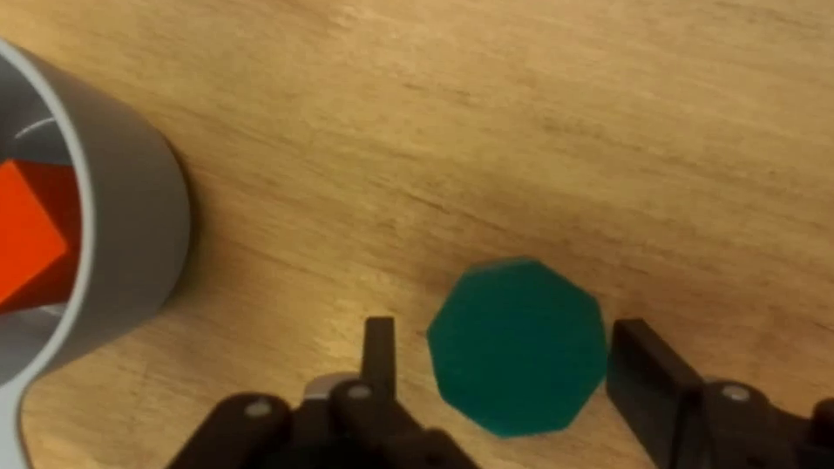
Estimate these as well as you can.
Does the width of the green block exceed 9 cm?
Nope.

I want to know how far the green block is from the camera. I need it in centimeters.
13.6 cm.

